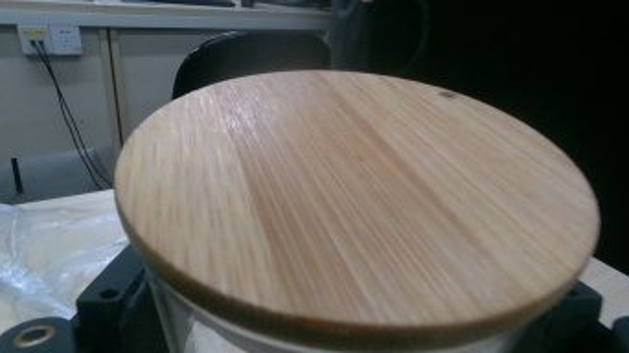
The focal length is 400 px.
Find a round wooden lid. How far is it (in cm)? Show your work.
Position in the image: (352, 208)
Edge pixels: (116, 192), (596, 232)
Size in the image = √((596 - 116)² + (232 - 192)²) = 482 px
Physical size ≈ 6.9 cm
Depth = focal length · physical size / size in the image = 400 · 6.9 / 482 = 5.7 cm
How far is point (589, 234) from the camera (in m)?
0.06
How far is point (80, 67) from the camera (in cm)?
135.3
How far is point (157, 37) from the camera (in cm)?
144.8
